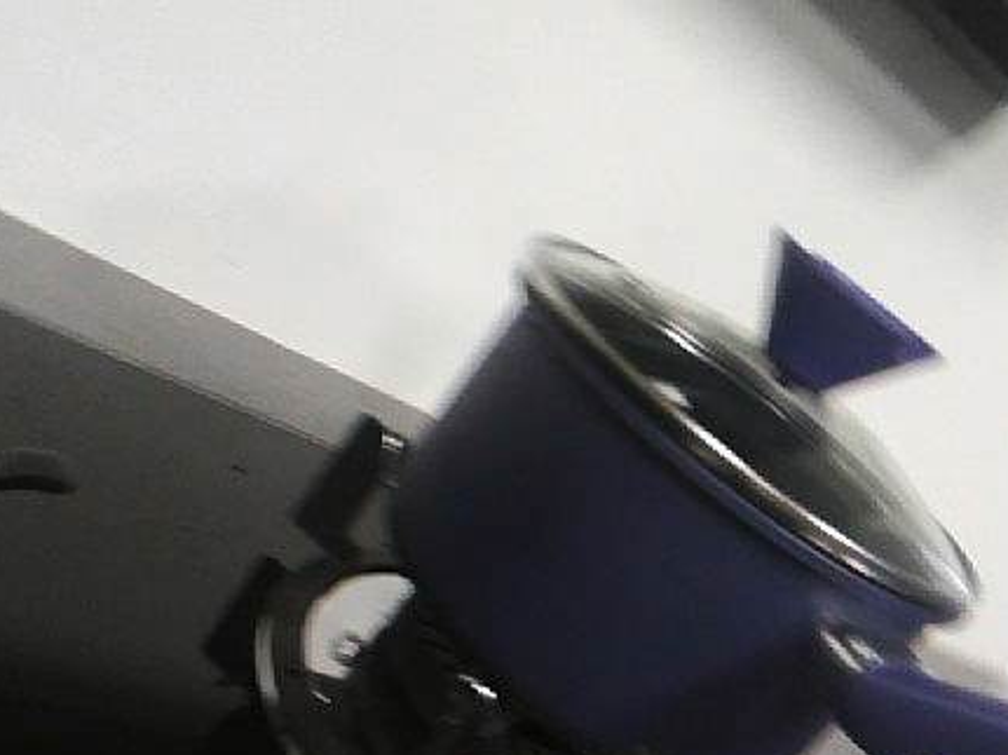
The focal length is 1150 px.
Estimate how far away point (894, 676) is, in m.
0.27
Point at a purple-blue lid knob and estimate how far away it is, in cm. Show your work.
Position in the image: (833, 334)
Edges: (788, 380), (861, 289)
Apparent size = √((861 - 788)² + (380 - 289)²) = 117 px
True size ≈ 3.2 cm
Distance from the camera = focal length × true size / apparent size = 1150 × 3.2 / 117 = 31.5 cm
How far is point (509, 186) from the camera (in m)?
0.56
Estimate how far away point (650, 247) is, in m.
0.60
